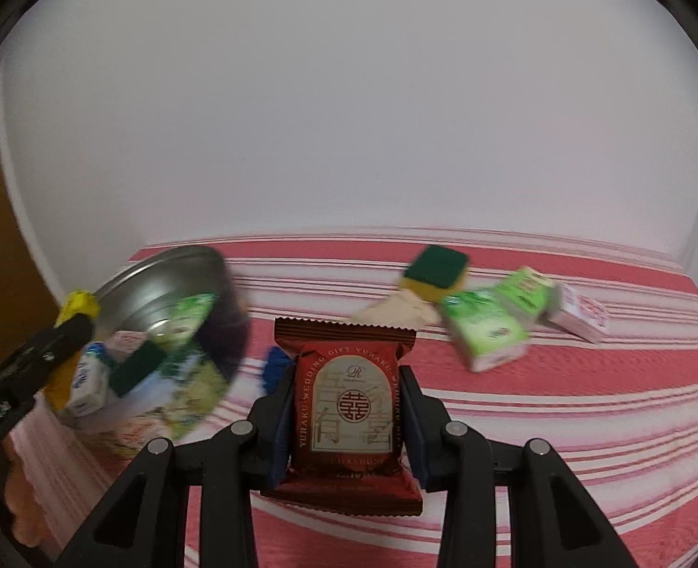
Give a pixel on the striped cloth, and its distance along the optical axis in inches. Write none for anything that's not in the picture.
(577,421), 6.2 in

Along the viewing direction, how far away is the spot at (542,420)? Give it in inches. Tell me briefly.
About 6.6 in.

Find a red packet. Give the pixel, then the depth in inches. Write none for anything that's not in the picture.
(349,398), 3.7 in

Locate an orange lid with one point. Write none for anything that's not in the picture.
none

